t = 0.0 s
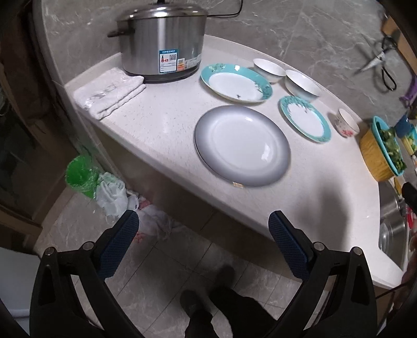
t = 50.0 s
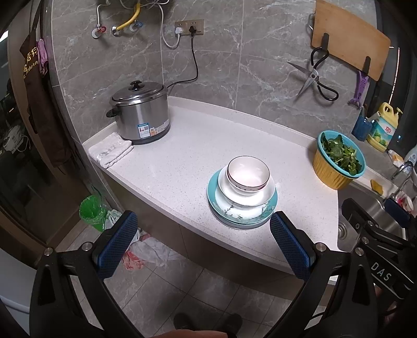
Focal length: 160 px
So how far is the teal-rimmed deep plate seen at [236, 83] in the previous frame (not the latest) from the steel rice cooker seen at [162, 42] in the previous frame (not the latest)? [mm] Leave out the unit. 223
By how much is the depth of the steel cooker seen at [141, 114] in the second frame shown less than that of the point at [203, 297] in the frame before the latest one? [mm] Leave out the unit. 176
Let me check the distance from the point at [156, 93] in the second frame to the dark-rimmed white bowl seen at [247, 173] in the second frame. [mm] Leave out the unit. 473
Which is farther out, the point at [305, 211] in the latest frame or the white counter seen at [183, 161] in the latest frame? white counter seen at [183, 161] in the latest frame
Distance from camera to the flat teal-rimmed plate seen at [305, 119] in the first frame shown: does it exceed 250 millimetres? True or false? True.
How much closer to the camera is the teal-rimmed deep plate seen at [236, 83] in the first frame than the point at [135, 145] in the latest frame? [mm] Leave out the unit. 285
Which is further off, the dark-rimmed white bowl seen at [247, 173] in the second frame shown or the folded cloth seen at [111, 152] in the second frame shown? folded cloth
